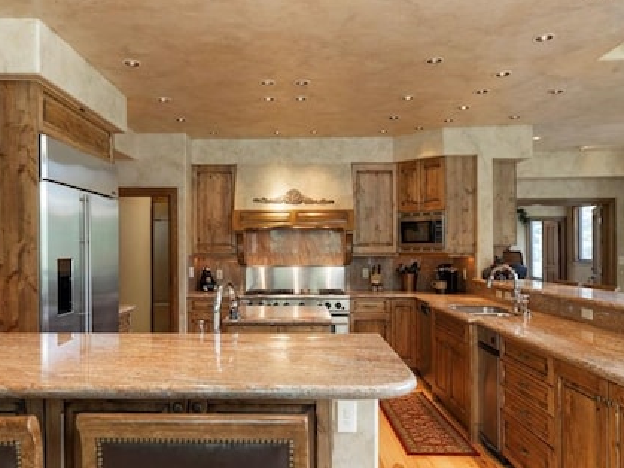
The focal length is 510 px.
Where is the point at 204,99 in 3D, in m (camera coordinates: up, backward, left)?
(1.21, -4.60, 0.97)

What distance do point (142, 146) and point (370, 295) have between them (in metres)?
3.19

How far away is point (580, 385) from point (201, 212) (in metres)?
4.73

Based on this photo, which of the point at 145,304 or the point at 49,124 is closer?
the point at 49,124

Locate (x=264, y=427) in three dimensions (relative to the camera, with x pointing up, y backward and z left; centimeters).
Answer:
(-43, -110, 11)

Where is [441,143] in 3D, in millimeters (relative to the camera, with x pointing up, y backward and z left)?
(1005, -5887, -1445)

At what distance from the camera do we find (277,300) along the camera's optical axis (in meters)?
5.97

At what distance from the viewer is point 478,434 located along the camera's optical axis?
378cm

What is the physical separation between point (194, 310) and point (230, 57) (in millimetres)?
3150

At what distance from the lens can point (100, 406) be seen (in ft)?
5.32

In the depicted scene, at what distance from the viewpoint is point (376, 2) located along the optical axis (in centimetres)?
290

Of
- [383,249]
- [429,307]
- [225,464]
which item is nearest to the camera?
[225,464]

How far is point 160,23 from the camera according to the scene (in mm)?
3063

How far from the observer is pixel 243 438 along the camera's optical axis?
3.61 ft

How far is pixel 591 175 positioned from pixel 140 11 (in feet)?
21.9

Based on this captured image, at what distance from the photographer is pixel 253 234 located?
21.3 ft

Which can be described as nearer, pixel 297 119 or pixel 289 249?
pixel 297 119

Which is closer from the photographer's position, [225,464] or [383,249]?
[225,464]

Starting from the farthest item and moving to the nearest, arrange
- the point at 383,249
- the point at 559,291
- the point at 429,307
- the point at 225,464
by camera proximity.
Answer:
1. the point at 383,249
2. the point at 429,307
3. the point at 559,291
4. the point at 225,464

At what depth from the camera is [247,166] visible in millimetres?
6276

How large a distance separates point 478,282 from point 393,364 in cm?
424

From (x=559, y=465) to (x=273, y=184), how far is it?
4399 millimetres

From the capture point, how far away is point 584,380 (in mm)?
2399
